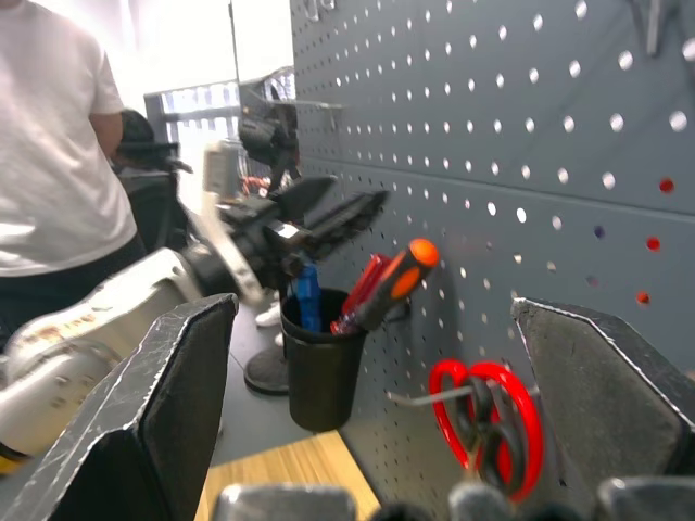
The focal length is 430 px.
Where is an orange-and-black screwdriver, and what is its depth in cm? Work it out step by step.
Position in the image: (416, 261)
Edges: (383, 274), (407, 296)
Size in pixels = sqrt((407 - 383)^2 + (296 - 274)^2) = 33 px
Actual size: about 2.5 cm
Depth = focal length * actual size / size in pixels = 430 * 2.5 / 33 = 32.6 cm
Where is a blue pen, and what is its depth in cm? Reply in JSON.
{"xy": [307, 282], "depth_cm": 35.7}
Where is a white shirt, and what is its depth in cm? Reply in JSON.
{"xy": [66, 216], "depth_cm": 95.9}
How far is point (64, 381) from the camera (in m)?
0.23
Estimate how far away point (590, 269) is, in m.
0.20
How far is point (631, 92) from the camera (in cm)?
17.4
